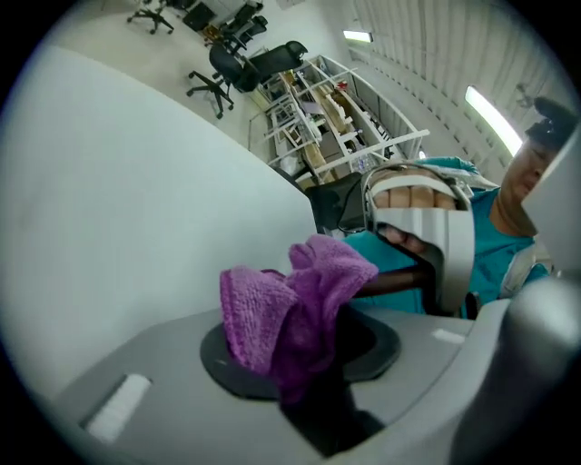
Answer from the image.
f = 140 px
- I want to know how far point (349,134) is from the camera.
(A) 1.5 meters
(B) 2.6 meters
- (A)
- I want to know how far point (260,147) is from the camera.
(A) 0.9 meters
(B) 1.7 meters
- (B)
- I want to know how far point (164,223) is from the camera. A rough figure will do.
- 0.1 meters.
